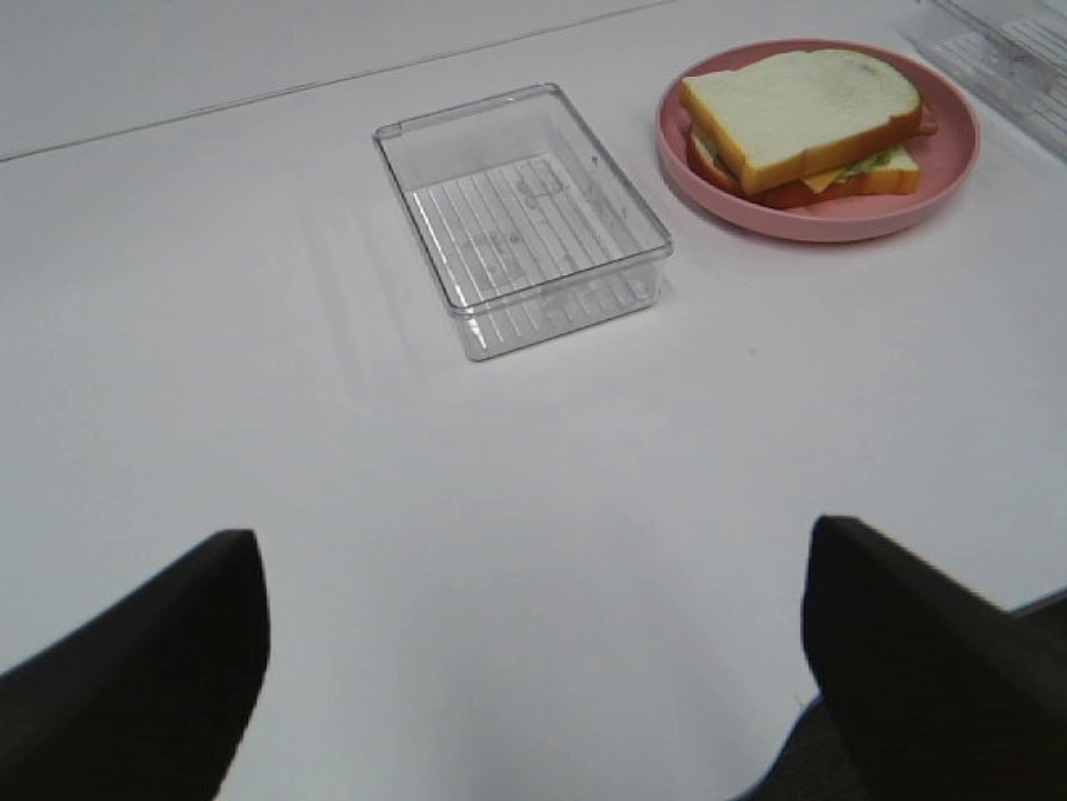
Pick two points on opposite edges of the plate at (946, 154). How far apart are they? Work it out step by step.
Physical size ≈ 20.3 cm
Edge pixels: (659, 140), (977, 140)
Size in the image = 977 - 659 = 318 px
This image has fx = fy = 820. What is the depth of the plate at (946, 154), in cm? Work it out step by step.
Depth = focal length × physical size / size in the image = 820 × 20.3 / 318 = 52.3 cm
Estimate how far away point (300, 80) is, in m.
0.69
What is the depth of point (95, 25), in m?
0.78
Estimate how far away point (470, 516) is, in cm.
41.0
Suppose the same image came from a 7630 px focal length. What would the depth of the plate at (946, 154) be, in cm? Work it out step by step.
Depth = focal length × physical size / size in the image = 7630 × 20.3 / 318 = 487.1 cm
